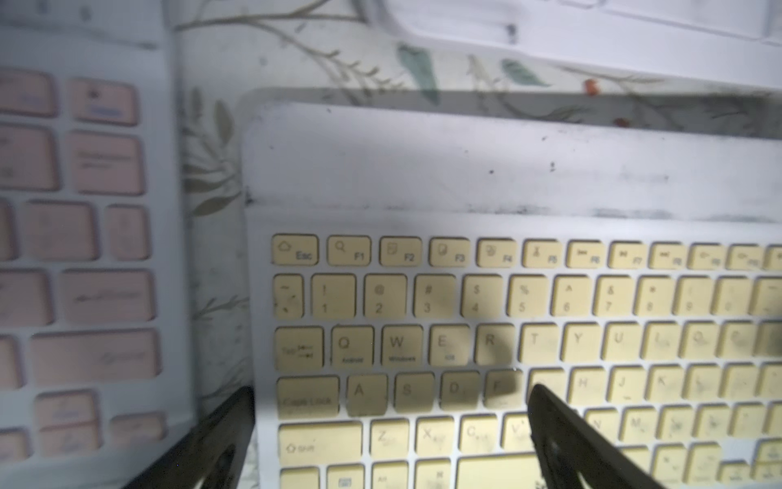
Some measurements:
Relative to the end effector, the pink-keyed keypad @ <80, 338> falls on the left.
